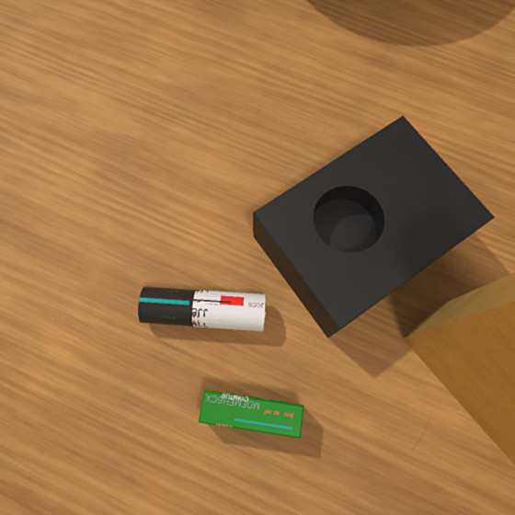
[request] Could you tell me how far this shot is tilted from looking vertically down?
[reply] 16°
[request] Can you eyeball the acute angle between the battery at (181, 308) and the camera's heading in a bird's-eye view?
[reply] 87°
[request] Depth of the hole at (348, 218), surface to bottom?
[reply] 18 mm
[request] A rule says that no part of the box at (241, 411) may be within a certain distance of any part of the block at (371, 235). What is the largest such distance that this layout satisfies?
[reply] 40 mm
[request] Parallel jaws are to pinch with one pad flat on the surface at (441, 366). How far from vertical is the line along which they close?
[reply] 90°
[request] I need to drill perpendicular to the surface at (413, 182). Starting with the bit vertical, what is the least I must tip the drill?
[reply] 0°
